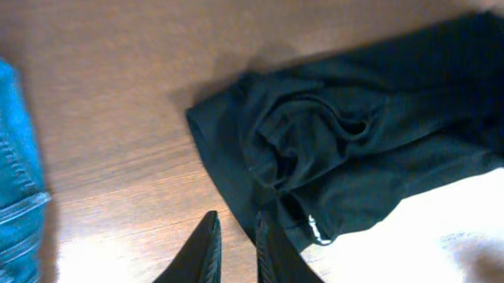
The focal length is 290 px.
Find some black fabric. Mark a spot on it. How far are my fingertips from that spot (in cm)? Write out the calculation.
Where the fingertips would meet: at (238, 225), depth: about 9.5 cm
Black fabric: at (334, 135), depth: about 32.3 cm
Forward = object depth - fingertip depth = 32.3 - 9.5 = 22.8 cm
Right of the fingertips: about 10.5 cm
Down from the fingertips: about -2.0 cm
Distance = sqrt(forward^2 + right^2 + down^2) = sqrt(22.8^2 + 10.5^2 + (-2.0)^2) = 25.2 cm
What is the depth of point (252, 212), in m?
0.34
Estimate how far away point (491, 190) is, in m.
0.38
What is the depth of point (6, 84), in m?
0.28
